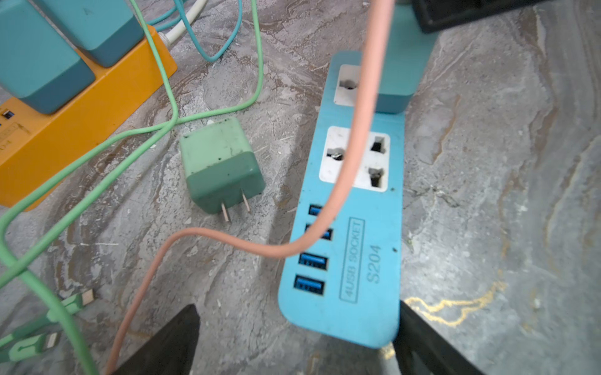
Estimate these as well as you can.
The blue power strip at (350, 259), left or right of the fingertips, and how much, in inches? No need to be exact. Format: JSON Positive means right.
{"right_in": 1}
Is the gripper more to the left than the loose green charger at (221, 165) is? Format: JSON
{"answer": false}
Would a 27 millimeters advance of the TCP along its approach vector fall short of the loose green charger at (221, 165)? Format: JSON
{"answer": true}
